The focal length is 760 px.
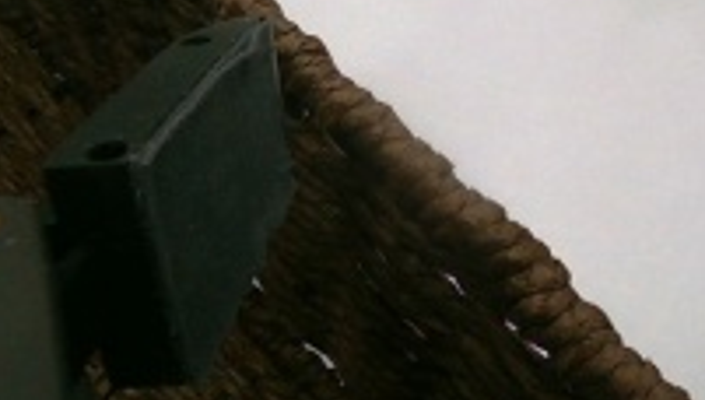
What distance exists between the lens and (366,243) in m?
0.136

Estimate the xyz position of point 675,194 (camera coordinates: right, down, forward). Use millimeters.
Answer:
(115, -1, 259)

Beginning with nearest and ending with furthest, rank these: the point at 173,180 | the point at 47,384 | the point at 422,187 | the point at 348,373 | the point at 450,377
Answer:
the point at 47,384 → the point at 173,180 → the point at 422,187 → the point at 450,377 → the point at 348,373

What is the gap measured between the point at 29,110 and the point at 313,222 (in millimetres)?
128

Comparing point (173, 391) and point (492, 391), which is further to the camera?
point (173, 391)

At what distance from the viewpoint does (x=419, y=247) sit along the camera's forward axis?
0.120m

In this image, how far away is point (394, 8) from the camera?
0.923ft

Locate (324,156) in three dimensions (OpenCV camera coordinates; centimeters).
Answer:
(-0.4, -0.7, 12.8)

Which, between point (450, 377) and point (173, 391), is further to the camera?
point (173, 391)

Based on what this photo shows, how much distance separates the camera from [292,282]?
0.608ft

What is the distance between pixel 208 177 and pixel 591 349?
0.054 metres

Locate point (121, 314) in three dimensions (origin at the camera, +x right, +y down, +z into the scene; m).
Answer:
(-0.023, 0.011, 0.085)

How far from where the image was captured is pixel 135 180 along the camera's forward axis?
7.7cm

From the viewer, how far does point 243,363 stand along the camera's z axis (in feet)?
0.696

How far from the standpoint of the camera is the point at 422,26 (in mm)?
279

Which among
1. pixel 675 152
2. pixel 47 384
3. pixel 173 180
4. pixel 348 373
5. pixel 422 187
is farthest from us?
pixel 675 152

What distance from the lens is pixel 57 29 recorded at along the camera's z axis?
21.7 centimetres

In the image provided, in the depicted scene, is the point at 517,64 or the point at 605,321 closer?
the point at 605,321

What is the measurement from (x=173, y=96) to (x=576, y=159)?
0.199m

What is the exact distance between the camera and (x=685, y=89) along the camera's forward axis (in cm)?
28.3

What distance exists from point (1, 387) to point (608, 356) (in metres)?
0.071
